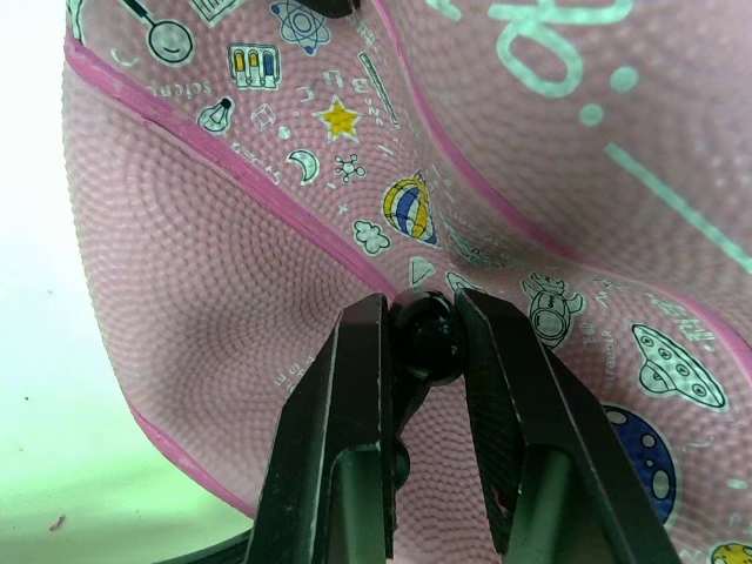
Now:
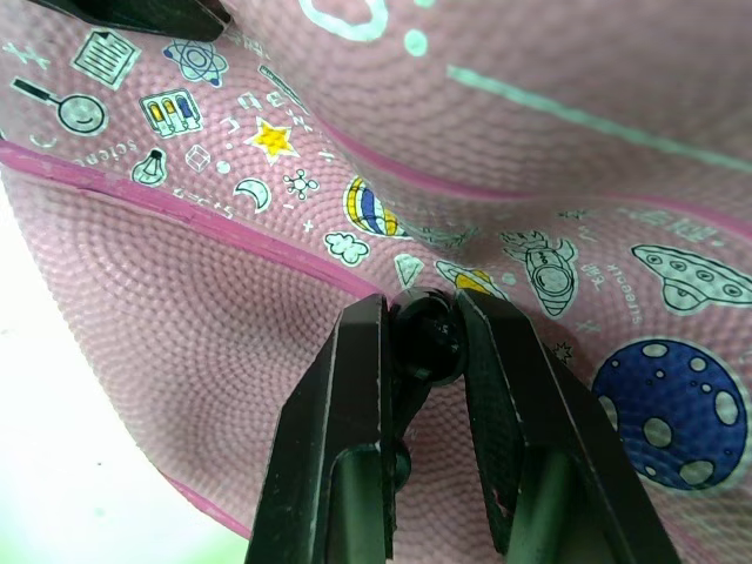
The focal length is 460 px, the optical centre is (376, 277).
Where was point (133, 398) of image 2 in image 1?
[137, 341]
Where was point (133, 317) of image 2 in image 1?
[163, 263]
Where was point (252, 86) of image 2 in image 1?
[343, 66]
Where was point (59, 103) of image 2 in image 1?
[153, 25]
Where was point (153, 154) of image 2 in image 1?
[223, 102]
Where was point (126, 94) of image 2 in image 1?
[218, 35]
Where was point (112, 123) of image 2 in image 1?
[195, 60]
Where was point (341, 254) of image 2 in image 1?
[364, 242]
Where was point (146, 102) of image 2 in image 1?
[233, 49]
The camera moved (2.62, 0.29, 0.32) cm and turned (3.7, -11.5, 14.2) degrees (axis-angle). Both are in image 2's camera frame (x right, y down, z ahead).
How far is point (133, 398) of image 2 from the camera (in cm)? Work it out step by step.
In image 1: (137, 341)
Lens distortion: small
Without the rotation = (137, 341) rotated by (-3.7, 11.5, -14.2) degrees = (266, 408)
Shift in x = 266 − 133 = 133 px
Pixels from centre = 266 − 376 = -110 px
Depth = (focal length × move right − pixels from centre × move ahead) / shift = (460 × 2.62 − (-110) × 0.32) / 133 = (1205.2 − (-35.2)) / 133 = 1240.4 / 133 = 9.3 cm
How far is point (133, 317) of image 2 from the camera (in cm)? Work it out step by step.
In image 1: (163, 263)
Lens distortion: small
Without the rotation = (163, 263) rotated by (-3.7, 11.5, -14.2) degrees = (272, 331)
Shift in x = 272 − 133 = 139 px
Pixels from centre = 272 − 376 = -104 px
Depth = (focal length × move right − pixels from centre × move ahead) / shift = (460 × 2.62 − (-104) × 0.32) / 139 = (1205.2 − (-33.28)) / 139 = 1238.48 / 139 = 8.9 cm
